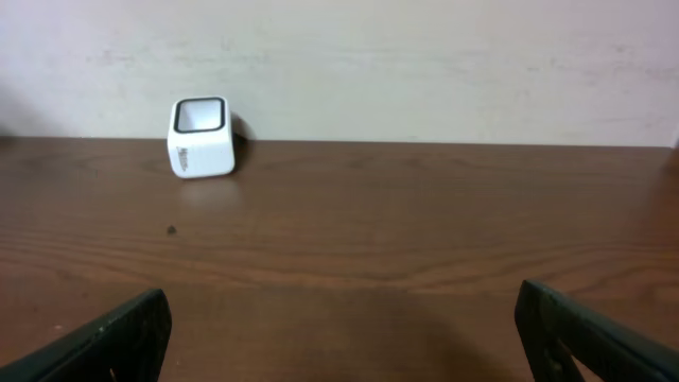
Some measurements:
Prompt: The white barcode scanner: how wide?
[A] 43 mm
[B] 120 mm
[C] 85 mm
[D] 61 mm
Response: [C] 85 mm

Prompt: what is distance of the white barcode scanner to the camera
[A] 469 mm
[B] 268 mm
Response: [A] 469 mm

